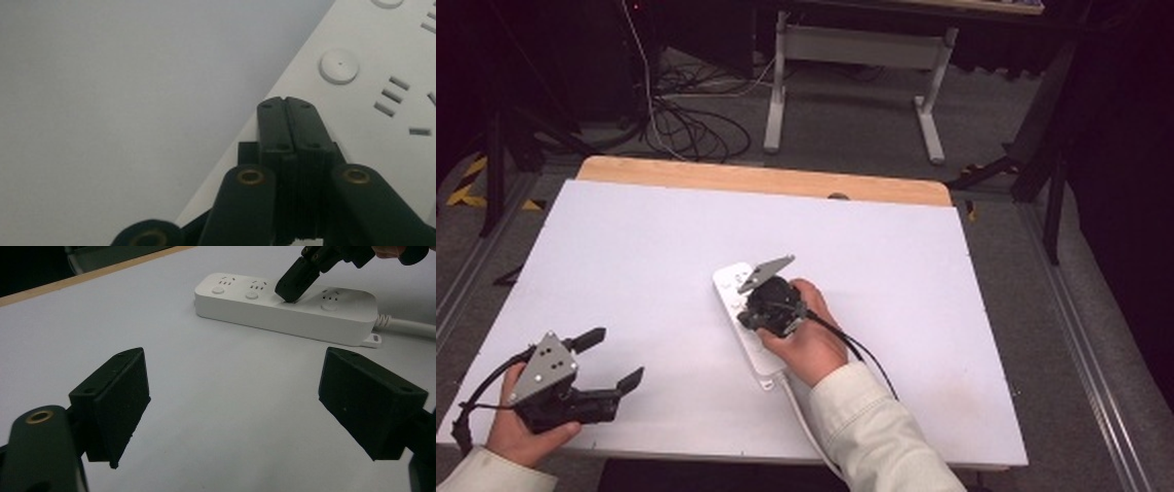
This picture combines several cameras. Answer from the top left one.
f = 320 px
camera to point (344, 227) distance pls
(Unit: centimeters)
6.2 cm
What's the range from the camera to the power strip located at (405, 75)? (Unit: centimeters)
11.3 cm
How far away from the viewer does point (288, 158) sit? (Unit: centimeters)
7.3 cm
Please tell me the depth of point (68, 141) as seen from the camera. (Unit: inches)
6.1 in
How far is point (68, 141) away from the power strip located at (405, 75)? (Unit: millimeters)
147 mm
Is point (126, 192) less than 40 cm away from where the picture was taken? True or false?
true
